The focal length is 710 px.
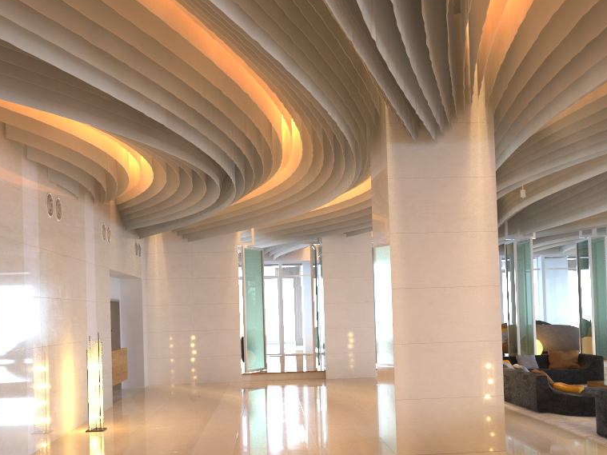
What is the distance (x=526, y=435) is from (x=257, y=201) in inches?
285

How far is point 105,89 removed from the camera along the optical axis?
603 cm

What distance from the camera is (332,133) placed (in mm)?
9013

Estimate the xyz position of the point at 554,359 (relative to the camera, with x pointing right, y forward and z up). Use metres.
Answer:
(5.29, 14.61, -2.77)

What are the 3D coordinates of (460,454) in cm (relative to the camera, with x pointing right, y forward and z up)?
(175, 766, -252)

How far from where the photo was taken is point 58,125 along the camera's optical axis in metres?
8.67

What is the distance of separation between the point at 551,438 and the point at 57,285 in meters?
6.97

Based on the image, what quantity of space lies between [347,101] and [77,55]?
108 inches

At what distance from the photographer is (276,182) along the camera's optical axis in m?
12.8

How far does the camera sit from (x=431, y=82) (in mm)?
7176

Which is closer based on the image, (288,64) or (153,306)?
(288,64)

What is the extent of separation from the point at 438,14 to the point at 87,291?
7.47m

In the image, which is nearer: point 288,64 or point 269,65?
point 288,64

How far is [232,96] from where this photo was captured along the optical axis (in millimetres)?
7460

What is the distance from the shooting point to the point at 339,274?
17547 mm

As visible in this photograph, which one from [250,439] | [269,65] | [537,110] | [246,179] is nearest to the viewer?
[269,65]

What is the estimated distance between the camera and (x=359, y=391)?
1431 centimetres

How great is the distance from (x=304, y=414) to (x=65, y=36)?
7.55 m

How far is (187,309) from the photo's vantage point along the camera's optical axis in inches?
690

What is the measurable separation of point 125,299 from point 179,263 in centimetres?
160

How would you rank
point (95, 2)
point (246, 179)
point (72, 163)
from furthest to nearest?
point (246, 179)
point (72, 163)
point (95, 2)

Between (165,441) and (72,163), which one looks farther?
(72,163)

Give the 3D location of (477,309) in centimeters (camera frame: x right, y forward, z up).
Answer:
(197, 796, -92)
